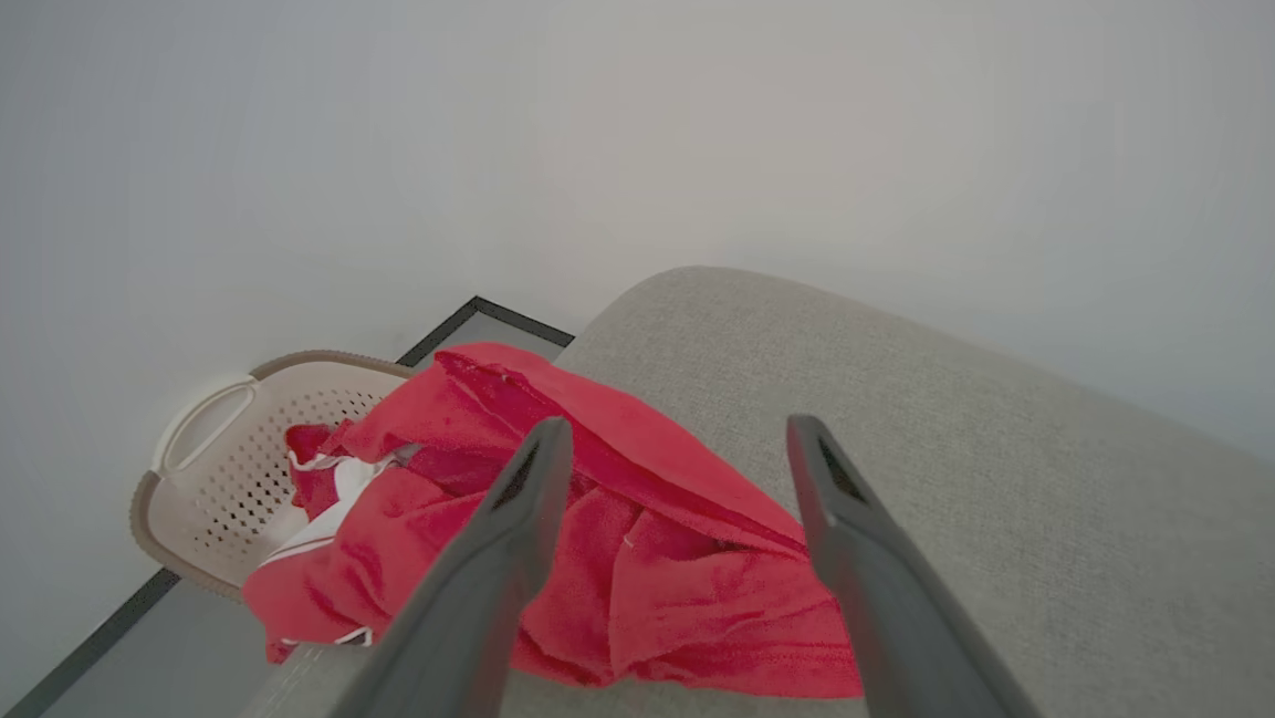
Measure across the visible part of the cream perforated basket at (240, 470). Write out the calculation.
Real size ≈ 24.3 cm
Edge pixels: (169, 569), (327, 350)
Size in the image = √((327 - 169)² + (569 - 350)²) = 270 px
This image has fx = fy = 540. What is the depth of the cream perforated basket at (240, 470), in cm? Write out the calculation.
Distance = focal length · real size / size in the image = 540 · 24.3 / 270 = 48.6 cm
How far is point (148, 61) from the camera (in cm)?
36.5
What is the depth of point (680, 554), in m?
0.208
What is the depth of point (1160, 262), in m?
0.385
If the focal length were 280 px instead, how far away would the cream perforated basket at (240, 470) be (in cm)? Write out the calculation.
Distance = focal length · real size / size in the image = 280 · 24.3 / 270 = 25.2 cm
